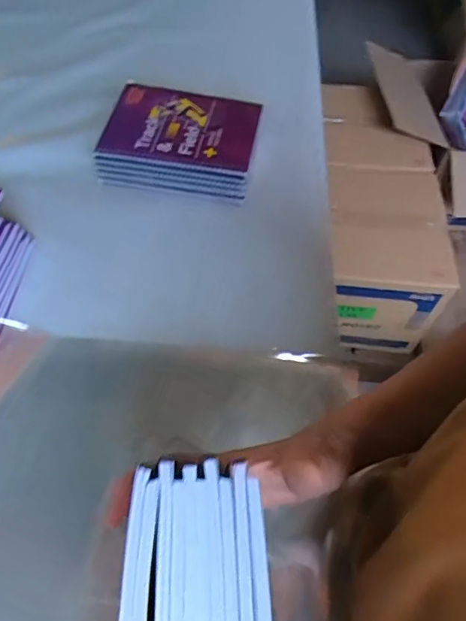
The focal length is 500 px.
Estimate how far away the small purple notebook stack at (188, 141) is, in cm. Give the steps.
Edge pixels: (101, 133), (251, 157)
True size ≈ 20.5 cm
Size in the image = √((251 − 101)² + (157 − 133)²) = 152 px
Distance = focal length × true size / size in the image = 500 × 20.5 / 152 = 67.4 cm
